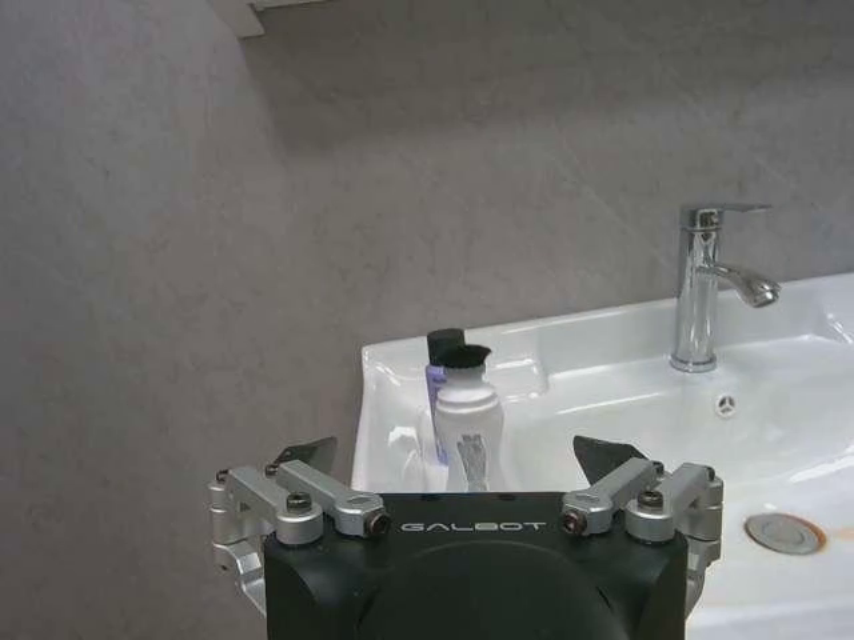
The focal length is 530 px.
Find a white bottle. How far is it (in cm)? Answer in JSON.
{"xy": [470, 414], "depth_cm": 32.3}
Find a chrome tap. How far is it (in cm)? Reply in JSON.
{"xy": [701, 220], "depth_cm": 57.1}
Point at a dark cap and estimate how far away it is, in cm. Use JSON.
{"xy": [467, 356], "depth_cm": 33.1}
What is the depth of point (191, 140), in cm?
59.1
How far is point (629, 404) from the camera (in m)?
0.583
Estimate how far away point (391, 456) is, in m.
0.475
